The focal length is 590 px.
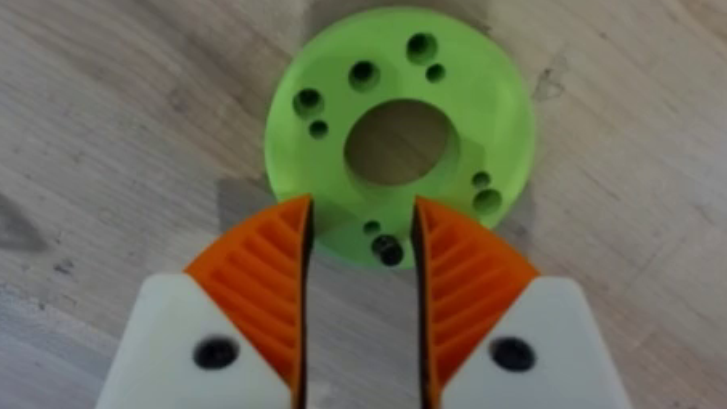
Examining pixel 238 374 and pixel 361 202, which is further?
pixel 361 202

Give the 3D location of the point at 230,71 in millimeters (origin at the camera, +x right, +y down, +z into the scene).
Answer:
(-45, -45, 198)

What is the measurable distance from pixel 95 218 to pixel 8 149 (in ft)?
0.122

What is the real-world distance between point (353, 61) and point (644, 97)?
0.110m

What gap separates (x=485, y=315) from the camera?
138 mm

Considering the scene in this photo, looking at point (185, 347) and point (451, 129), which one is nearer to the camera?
point (185, 347)

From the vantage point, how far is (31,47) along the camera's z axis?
0.189 metres

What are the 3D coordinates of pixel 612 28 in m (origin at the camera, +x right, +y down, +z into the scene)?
(0.085, -0.061, 0.203)

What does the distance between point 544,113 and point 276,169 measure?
0.098 meters

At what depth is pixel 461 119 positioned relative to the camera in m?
0.190

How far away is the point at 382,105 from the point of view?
0.674 feet

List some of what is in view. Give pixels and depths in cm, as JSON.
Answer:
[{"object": "green disc", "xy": [400, 132], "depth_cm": 21.1}]

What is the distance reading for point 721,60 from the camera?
21.1 centimetres

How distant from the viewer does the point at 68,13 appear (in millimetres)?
186

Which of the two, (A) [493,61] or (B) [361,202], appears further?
(B) [361,202]

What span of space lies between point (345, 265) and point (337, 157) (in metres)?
0.049

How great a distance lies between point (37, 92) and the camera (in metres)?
0.195

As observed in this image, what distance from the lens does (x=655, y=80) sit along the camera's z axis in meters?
0.212
